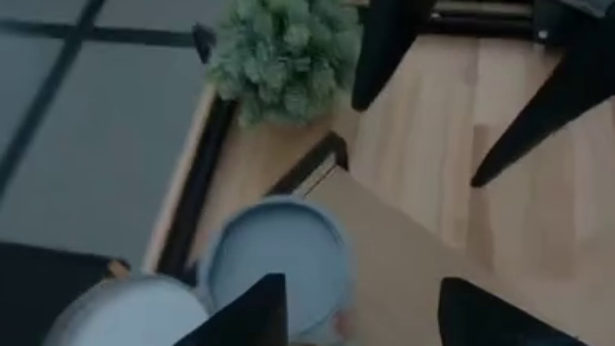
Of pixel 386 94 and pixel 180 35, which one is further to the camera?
pixel 180 35

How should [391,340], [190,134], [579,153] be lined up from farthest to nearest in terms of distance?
1. [190,134]
2. [579,153]
3. [391,340]

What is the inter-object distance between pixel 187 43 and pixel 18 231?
2.690 ft

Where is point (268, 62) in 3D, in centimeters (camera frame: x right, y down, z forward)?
(-3.1, -8.8, 42.8)

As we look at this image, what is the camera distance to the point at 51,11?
80.48 inches

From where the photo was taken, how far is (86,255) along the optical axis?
4.725ft

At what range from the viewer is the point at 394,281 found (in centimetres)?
29.0

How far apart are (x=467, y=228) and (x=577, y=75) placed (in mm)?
287

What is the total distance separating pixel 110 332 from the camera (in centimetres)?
19.7

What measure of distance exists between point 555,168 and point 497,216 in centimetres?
7.6

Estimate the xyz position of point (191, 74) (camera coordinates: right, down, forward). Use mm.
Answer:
(-383, -326, 1769)

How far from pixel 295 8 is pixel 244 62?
0.060 m

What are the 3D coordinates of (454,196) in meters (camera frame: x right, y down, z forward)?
(0.136, 0.022, 0.472)

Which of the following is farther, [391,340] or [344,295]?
[391,340]

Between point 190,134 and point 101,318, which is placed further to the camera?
point 190,134

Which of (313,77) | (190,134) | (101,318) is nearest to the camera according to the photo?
(101,318)

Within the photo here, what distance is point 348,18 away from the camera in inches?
18.29

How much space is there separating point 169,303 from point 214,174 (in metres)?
0.324

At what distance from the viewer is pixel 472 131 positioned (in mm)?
506

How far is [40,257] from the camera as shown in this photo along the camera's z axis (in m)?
1.452

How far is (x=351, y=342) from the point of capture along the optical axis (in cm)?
27.6

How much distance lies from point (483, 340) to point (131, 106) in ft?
5.814

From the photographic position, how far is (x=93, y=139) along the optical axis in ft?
5.498
